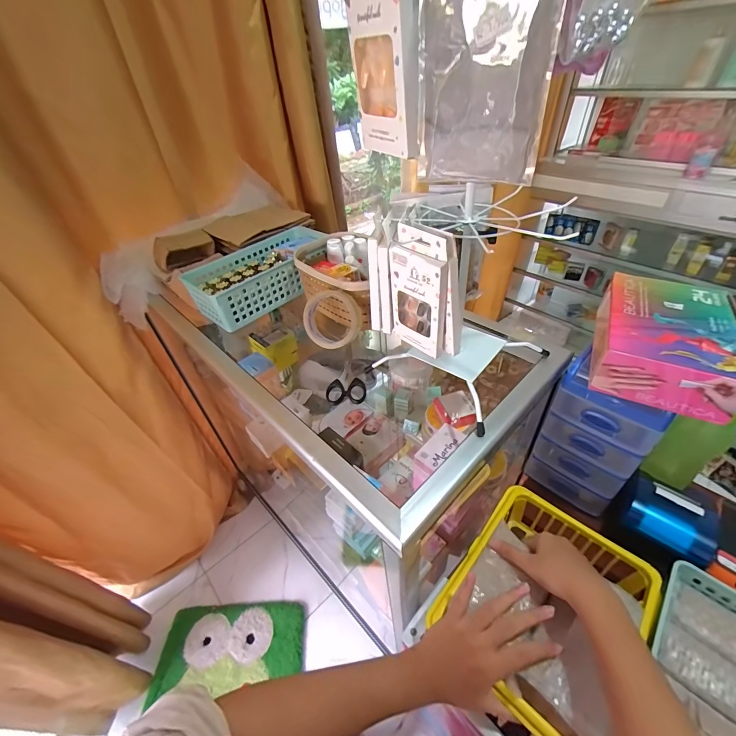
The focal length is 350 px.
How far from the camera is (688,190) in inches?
46.83

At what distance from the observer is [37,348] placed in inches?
28.62

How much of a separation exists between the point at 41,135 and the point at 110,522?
1146 mm

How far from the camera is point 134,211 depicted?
2.686 feet

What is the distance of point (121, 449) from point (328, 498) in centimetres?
94.0

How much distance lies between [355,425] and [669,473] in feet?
1.807

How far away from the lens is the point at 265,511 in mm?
1454

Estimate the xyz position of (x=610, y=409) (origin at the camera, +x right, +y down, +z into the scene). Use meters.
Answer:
(0.330, 0.056, 0.471)

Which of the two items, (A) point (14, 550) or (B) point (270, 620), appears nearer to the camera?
(A) point (14, 550)

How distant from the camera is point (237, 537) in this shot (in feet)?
4.597

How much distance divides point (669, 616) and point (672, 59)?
198.8cm

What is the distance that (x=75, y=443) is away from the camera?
40.31 inches

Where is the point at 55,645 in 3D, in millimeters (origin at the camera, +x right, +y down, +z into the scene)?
(-763, 676, 846)

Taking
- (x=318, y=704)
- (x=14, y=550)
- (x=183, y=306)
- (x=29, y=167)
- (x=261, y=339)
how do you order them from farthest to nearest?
1. (x=14, y=550)
2. (x=261, y=339)
3. (x=183, y=306)
4. (x=29, y=167)
5. (x=318, y=704)

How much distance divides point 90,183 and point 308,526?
1.211 meters

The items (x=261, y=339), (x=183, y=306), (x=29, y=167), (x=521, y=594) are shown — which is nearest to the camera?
(x=521, y=594)

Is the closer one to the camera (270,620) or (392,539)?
(392,539)

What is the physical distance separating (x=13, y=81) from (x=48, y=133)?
0.272 feet

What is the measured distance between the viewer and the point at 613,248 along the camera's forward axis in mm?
1465

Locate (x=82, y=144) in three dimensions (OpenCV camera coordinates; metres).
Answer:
(-0.541, -0.423, 0.655)

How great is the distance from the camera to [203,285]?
0.639m

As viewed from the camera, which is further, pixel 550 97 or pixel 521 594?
pixel 550 97

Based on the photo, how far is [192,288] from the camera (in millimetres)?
611
